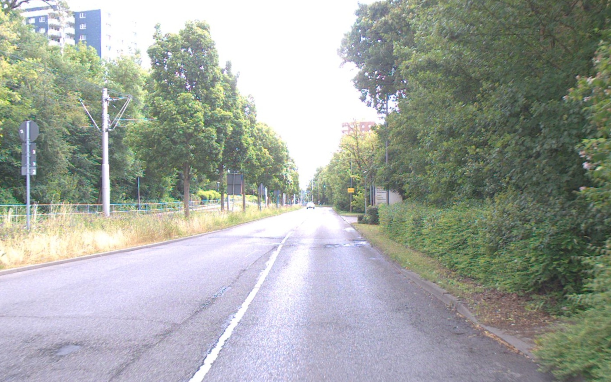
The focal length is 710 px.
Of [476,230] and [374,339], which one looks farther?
[476,230]

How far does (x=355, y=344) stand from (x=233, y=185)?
48.0 meters

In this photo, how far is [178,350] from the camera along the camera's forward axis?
293 inches

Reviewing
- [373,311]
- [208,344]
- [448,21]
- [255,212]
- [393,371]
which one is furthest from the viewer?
[255,212]

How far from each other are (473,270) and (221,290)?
4668 millimetres

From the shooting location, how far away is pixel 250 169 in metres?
62.7

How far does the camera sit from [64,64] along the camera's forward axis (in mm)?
63968

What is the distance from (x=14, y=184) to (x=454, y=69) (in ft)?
154

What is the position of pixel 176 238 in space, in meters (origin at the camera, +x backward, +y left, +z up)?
(-28.86, 5.23, -1.83)

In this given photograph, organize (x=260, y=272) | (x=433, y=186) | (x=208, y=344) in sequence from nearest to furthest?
(x=208, y=344), (x=260, y=272), (x=433, y=186)

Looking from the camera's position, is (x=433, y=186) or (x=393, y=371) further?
(x=433, y=186)

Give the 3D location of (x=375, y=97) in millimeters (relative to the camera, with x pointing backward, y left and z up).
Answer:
(-31881, -3133, 4028)

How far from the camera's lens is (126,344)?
771cm

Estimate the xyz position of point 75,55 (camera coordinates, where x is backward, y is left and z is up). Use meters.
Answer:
(-77.32, 24.76, 13.91)

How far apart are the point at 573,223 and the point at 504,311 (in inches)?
56.8

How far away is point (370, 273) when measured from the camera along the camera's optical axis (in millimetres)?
15836

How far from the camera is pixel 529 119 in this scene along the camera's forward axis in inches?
451

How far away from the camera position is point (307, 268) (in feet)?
55.7

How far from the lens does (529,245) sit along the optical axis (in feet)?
32.2

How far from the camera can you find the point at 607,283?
6.48m

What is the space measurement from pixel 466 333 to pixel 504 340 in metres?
0.64

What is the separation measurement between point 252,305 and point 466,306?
3172 millimetres

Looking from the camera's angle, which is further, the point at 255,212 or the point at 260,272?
the point at 255,212
